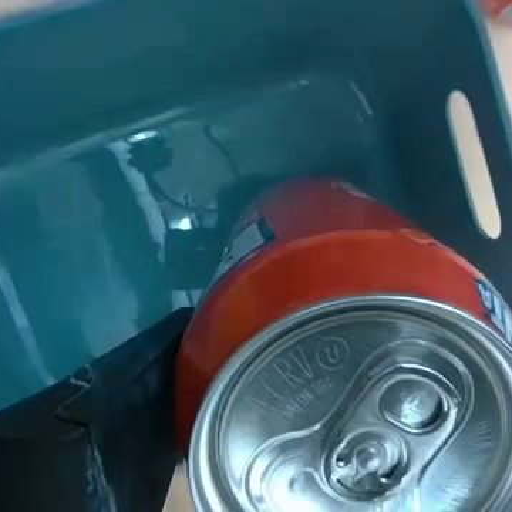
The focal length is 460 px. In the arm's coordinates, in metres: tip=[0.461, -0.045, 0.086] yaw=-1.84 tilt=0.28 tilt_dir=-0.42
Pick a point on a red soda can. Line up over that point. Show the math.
Red soda can: pixel (337, 354)
Spot straight below the gripper: (352, 333)
Offset right in the image ≈ -0.009 m
Offset up in the image ≈ 0.009 m, after correcting for the viewing angle (in raw pixels, the point is below the landing spot)
Image right, in the arm's axes = (cos(yaw), sin(yaw)) = (cos(-1.84), sin(-1.84)) = (-0.266, -0.964)
Image up, in the arm's axes = (-sin(yaw), cos(yaw)) = (0.964, -0.266)
Move = offset right · image right + offset up · image up = -0.009 · (-0.266, -0.964) + 0.009 · (0.964, -0.266) = (0.011, 0.006) m
New position = tip + move = (0.461, -0.045) + (0.011, 0.006) = (0.472, -0.039) m
Length of the move = √(0.011² + 0.006²) = 0.013 m
Lined up to begin with (within 0.02 m)? 0.013 < 0.02, so yes
